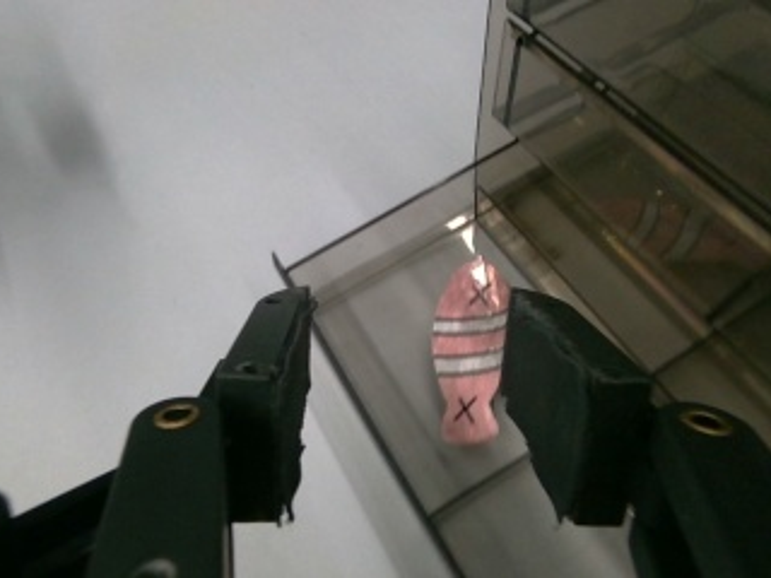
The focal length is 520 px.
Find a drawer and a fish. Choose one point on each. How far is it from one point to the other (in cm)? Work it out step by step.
Drawer: pixel (377, 299), depth ≈ 16.7 cm
Fish: pixel (468, 350), depth ≈ 14.9 cm
Gap in the image plane ≈ 2.9 cm
Depth gap = 16.7 − 14.9 = 1.8 cm
Total distance = √(gap in the image plane² + depth gap²) = √(2.9² + 1.8²) = 3.4 cm
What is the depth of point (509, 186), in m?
0.171
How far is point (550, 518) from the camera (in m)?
0.131
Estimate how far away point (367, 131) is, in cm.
20.5
